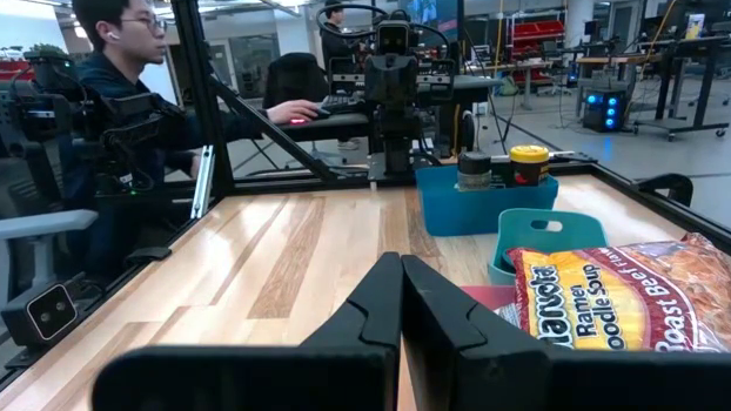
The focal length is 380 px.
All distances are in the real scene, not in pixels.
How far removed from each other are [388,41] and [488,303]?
0.424 m

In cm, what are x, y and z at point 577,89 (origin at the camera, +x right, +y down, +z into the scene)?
(300.8, -164.1, 537.6)

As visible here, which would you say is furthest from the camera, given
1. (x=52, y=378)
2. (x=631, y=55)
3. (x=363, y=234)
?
(x=631, y=55)

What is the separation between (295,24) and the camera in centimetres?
436.6

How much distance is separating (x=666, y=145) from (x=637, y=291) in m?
5.048

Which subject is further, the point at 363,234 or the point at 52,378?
the point at 363,234

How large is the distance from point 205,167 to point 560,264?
26.03 inches

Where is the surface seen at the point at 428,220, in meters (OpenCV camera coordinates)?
(0.087, 0.020, 0.532)

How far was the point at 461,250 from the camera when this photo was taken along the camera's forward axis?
19.39 inches

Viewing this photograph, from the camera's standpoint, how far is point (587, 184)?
2.199 feet

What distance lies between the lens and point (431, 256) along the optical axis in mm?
486

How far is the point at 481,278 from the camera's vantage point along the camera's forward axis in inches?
16.91

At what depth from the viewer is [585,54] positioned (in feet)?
16.998

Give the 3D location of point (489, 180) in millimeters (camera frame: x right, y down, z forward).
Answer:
(171, -35, 525)

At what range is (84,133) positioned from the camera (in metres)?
0.705

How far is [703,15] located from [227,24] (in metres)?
5.231

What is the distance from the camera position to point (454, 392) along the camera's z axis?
6.0 cm

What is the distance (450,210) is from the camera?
0.523m

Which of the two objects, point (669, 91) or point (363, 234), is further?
point (669, 91)

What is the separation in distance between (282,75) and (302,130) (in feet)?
5.895

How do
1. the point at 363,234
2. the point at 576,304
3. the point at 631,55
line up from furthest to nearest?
1. the point at 631,55
2. the point at 363,234
3. the point at 576,304

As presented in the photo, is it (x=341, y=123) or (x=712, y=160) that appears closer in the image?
(x=341, y=123)
